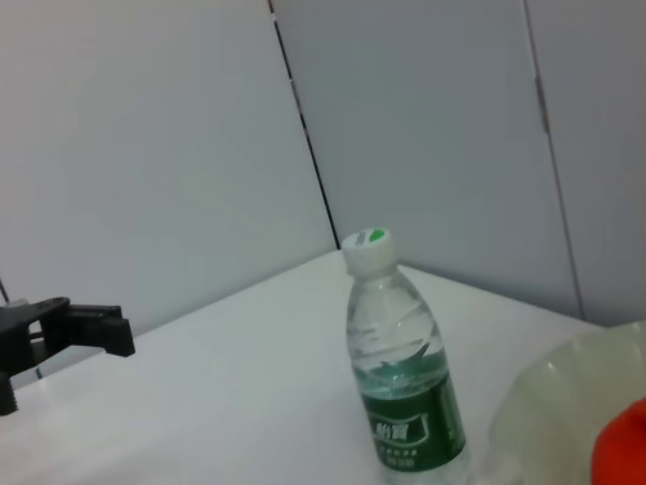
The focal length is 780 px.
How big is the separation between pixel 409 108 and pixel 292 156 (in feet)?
0.739

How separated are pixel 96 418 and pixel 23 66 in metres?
0.367

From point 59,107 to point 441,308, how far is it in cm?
45.2

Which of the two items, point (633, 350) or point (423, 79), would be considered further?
point (423, 79)

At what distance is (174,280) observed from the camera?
0.927 meters

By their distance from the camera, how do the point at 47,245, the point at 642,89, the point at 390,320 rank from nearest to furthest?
the point at 390,320
the point at 642,89
the point at 47,245

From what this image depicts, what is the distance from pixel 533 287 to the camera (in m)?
0.737

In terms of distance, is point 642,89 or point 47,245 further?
point 47,245

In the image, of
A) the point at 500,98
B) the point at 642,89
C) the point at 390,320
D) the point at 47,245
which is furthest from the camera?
the point at 47,245

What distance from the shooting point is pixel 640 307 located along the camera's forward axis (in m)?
0.640

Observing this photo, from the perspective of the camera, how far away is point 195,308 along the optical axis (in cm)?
94.7

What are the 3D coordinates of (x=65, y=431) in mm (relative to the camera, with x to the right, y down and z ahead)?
(-240, 176, 730)

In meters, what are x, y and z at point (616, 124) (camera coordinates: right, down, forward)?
(0.217, -0.087, 0.585)

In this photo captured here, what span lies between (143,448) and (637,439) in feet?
1.343

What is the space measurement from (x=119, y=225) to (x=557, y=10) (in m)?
0.524

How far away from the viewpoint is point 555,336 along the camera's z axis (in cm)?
66.4

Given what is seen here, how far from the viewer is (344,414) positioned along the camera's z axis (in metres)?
0.632

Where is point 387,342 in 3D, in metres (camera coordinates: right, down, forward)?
(0.038, 0.060, 0.465)

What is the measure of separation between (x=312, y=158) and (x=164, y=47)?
22.8 centimetres

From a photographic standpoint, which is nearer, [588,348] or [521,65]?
[588,348]

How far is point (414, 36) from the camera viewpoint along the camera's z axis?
733 millimetres

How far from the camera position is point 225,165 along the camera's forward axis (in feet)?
3.051

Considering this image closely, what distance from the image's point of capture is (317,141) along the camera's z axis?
0.961m
